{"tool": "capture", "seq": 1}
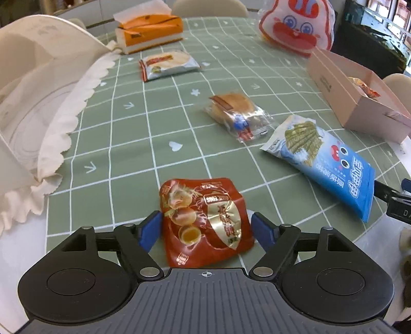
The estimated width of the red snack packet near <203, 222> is 6 centimeters.
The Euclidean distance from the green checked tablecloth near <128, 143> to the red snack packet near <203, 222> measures 14 centimeters.
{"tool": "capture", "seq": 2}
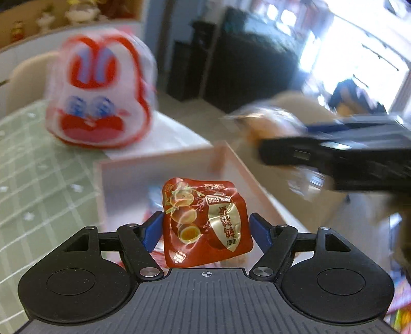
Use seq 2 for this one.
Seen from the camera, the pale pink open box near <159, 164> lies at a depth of 26 centimeters.
